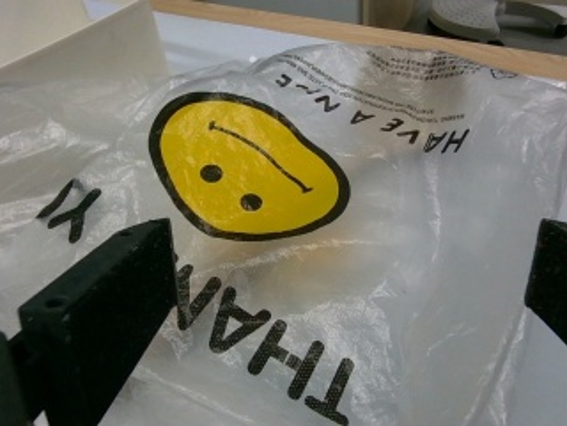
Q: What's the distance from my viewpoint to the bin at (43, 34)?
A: Depth: 16.4 inches.
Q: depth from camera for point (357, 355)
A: It's roughly 7.3 inches from the lens.
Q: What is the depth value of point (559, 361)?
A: Around 6.6 inches.
